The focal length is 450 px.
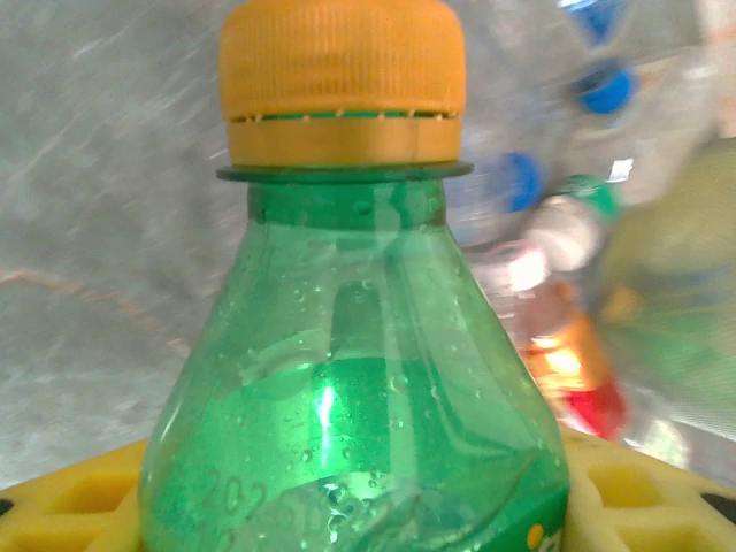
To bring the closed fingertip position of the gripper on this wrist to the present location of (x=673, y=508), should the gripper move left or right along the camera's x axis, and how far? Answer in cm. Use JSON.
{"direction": "right", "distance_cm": 3.9}

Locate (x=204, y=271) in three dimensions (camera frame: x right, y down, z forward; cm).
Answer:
(-6.6, -0.2, 18.7)

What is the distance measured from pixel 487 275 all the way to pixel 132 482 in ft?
0.657

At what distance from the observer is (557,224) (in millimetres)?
270

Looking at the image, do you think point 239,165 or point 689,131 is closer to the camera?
point 239,165

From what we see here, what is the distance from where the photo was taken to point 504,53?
0.275m

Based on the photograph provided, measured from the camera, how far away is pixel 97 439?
0.558 ft

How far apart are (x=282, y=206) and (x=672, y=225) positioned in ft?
1.063

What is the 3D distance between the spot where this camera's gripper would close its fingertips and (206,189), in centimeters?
13.3

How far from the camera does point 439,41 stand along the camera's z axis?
0.207 ft

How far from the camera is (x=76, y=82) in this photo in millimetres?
159

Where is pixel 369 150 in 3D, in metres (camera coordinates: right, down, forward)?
(0.001, -0.017, 0.062)

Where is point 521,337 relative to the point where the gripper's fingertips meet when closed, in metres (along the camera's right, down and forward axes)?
(0.084, -0.002, 0.149)

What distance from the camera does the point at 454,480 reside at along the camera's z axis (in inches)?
2.11

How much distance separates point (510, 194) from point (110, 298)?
0.186 metres

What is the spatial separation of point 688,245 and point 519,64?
0.519ft

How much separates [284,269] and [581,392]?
232mm

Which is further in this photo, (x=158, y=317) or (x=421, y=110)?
(x=158, y=317)

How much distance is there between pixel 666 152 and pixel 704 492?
0.291 meters

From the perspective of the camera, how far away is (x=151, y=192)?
0.572 ft

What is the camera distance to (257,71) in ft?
0.204

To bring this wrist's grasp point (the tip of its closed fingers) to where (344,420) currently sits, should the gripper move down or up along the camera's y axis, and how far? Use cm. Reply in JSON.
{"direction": "up", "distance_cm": 1.7}

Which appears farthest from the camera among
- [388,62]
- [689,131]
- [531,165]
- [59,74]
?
[689,131]

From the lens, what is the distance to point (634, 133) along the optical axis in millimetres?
275

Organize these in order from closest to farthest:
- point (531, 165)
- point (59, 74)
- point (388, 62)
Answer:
point (388, 62) < point (59, 74) < point (531, 165)

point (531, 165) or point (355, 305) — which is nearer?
point (355, 305)

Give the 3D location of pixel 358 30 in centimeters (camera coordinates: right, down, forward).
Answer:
(-0.1, -3.2, 5.9)
